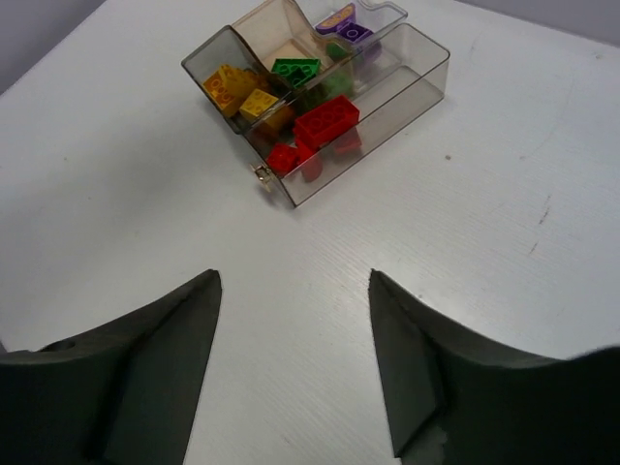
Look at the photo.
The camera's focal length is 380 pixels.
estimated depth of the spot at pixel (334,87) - 17.3 inches.
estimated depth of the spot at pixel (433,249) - 14.7 inches.
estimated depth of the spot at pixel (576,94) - 15.9 inches.
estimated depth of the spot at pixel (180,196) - 18.8 inches.
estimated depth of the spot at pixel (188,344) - 4.4 inches.
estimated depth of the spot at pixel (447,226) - 15.0 inches.
